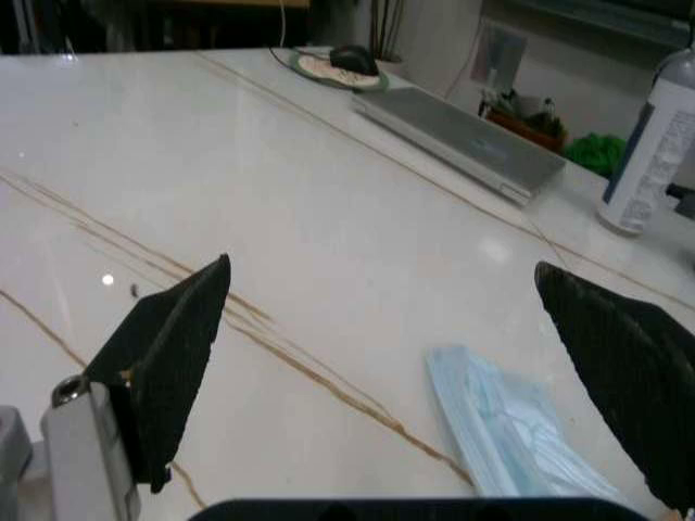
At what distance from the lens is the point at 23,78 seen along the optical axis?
0.46 meters

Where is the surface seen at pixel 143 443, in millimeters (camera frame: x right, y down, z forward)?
(-41, 28, 71)

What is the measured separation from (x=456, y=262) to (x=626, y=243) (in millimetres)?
257

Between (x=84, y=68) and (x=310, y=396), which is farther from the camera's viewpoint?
(x=84, y=68)

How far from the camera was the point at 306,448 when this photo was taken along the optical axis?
0.635ft

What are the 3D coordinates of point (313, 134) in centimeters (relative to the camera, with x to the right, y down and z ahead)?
(-4.4, -13.6, 49.2)

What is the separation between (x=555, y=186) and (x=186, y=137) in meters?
0.52

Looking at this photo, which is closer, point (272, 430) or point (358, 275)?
point (272, 430)

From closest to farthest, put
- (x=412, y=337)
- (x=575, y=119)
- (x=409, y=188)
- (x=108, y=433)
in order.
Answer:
(x=108, y=433) → (x=412, y=337) → (x=409, y=188) → (x=575, y=119)

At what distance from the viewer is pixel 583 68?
184.5 centimetres

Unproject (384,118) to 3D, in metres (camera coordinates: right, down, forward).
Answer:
(0.063, -0.171, 0.555)

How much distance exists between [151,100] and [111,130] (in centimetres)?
9.4

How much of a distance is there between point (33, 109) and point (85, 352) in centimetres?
33.9

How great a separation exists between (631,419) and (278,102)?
55.1 cm

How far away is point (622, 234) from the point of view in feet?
1.46

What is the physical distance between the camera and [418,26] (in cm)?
241.8

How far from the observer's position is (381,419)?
0.21 metres

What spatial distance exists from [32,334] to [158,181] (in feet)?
0.54

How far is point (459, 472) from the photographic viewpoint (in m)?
0.20

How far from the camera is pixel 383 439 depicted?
0.20m

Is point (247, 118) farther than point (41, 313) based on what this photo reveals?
Yes

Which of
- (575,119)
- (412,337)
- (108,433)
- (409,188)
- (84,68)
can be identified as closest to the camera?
(108,433)

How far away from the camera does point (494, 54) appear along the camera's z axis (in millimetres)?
1612
